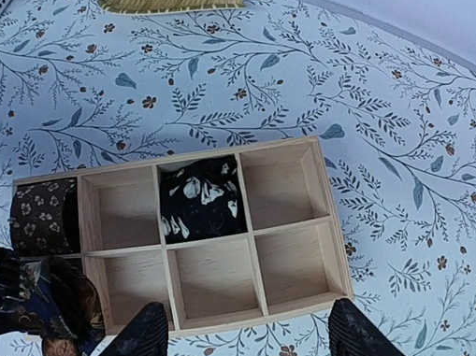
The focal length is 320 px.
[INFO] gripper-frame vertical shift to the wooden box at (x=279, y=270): down by 15.0 cm
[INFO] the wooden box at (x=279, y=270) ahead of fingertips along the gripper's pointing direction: 16.2 cm
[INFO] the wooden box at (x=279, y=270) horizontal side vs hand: right
